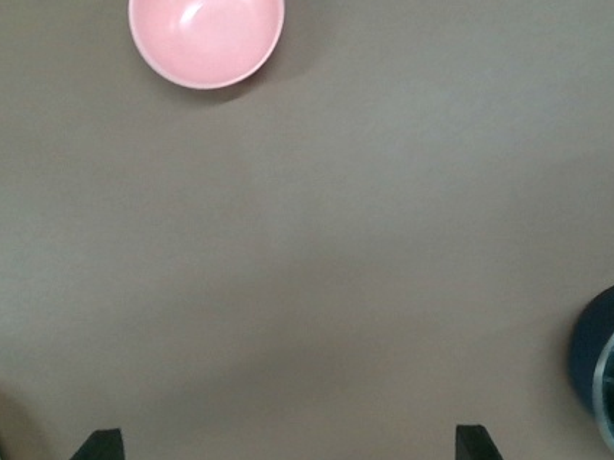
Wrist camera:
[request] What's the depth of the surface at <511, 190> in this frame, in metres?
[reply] 0.526 metres.
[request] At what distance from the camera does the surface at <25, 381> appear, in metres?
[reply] 0.594 metres.
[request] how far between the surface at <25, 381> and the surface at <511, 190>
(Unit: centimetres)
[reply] 53.2 centimetres.
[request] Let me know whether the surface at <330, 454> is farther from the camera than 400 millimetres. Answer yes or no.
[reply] Yes.
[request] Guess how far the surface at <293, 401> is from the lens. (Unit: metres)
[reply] 0.564 metres.
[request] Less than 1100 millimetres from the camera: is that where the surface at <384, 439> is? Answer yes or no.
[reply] Yes.
